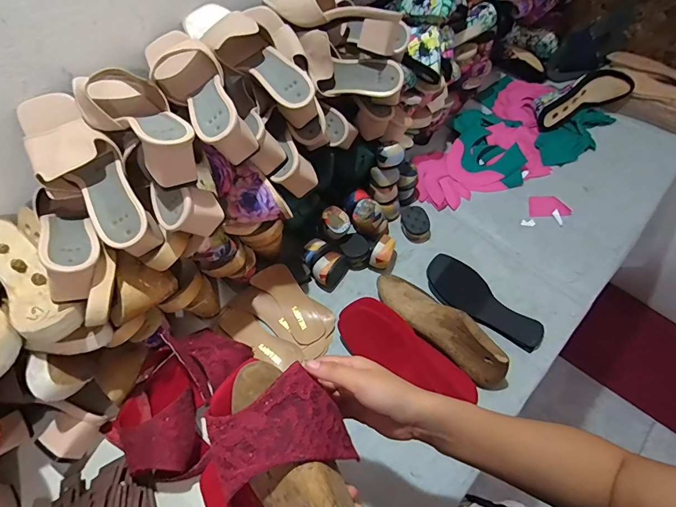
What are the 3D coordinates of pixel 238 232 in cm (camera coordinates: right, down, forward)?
(-15.5, -3.3, 60.2)

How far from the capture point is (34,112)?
494 millimetres

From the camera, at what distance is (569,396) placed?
4.270ft

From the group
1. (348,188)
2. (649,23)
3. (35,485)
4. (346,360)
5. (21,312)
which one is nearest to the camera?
(346,360)

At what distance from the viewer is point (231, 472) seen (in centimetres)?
32.2

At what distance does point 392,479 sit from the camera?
1.700 feet

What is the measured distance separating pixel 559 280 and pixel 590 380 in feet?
2.85

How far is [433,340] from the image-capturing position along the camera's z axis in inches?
23.50

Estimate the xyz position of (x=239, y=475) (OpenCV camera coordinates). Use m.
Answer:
(-0.081, 0.183, 0.316)

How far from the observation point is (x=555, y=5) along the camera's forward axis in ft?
3.21

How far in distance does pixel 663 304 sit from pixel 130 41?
1.83m

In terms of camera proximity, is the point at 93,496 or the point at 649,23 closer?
the point at 93,496

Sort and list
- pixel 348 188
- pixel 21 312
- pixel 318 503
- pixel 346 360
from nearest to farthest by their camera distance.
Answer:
pixel 318 503 < pixel 346 360 < pixel 21 312 < pixel 348 188

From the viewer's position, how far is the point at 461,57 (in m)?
0.83

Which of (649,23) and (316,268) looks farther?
(649,23)

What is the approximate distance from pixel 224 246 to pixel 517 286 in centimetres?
50.3

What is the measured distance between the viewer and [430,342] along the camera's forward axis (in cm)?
60.2

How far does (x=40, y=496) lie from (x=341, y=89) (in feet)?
2.42

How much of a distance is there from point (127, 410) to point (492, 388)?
1.748ft

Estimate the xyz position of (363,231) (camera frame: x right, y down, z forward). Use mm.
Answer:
(48, -42, 720)

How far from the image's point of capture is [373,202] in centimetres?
71.9

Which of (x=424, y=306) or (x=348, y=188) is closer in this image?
(x=424, y=306)

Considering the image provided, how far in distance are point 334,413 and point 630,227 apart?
2.569ft
